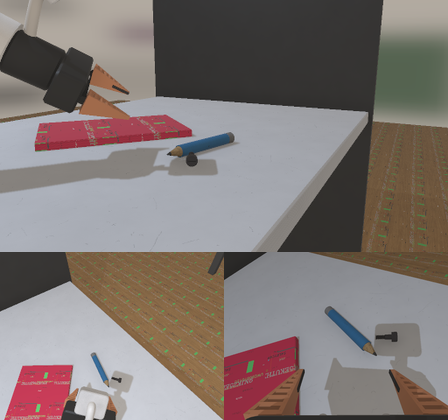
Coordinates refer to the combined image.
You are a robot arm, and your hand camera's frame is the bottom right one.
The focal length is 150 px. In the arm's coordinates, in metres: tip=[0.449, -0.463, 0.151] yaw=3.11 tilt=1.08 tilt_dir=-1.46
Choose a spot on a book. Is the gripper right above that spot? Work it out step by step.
Book: at (254, 377)
Going straight down, the gripper lands at: (358, 392)
Error right in the image ≈ -0.160 m
Error up in the image ≈ 0.031 m
Image right, in the arm's axes = (cos(yaw), sin(yaw)) = (cos(3.11), sin(3.11)) = (-1.000, 0.032)
Image up, in the arm's axes = (-sin(yaw), cos(yaw)) = (-0.032, -1.000)
Move = error right · image right + error up · image up = -0.160 · (-1.000, 0.032) + 0.031 · (-0.032, -1.000) = (0.159, -0.036) m
Target = tip + move = (0.449, -0.463) + (0.159, -0.036) = (0.608, -0.499) m
Length of the move = √(0.159² + (-0.036)²) = 0.163 m
Lined up (within 0.02 m)? 0.163 ≥ 0.02, so no
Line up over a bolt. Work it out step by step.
Bolt: at (388, 336)
Going straight down, the gripper lands at: (358, 392)
Error right in the image ≈ 0.053 m
Error up in the image ≈ 0.075 m
Image right, in the arm's axes = (cos(yaw), sin(yaw)) = (cos(3.11), sin(3.11)) = (-1.000, 0.032)
Image up, in the arm's axes = (-sin(yaw), cos(yaw)) = (-0.032, -1.000)
Move = error right · image right + error up · image up = 0.053 · (-1.000, 0.032) + 0.075 · (-0.032, -1.000) = (-0.055, -0.073) m
Target = tip + move = (0.449, -0.463) + (-0.055, -0.073) = (0.394, -0.536) m
Length of the move = √((-0.055)² + (-0.073)²) = 0.091 m
Lined up already (within 0.02 m)? 0.091 ≥ 0.02, so no
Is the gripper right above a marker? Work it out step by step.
Marker: at (350, 330)
Going straight down, the gripper lands at: (358, 392)
Error right in the image ≈ -0.004 m
Error up in the image ≈ 0.092 m
Image right, in the arm's axes = (cos(yaw), sin(yaw)) = (cos(3.11), sin(3.11)) = (-1.000, 0.032)
Image up, in the arm's axes = (-sin(yaw), cos(yaw)) = (-0.032, -1.000)
Move = error right · image right + error up · image up = -0.004 · (-1.000, 0.032) + 0.092 · (-0.032, -1.000) = (0.001, -0.092) m
Target = tip + move = (0.449, -0.463) + (0.001, -0.092) = (0.450, -0.555) m
Length of the move = √(0.001² + (-0.092)²) = 0.092 m
Lined up (within 0.02 m)? 0.092 ≥ 0.02, so no
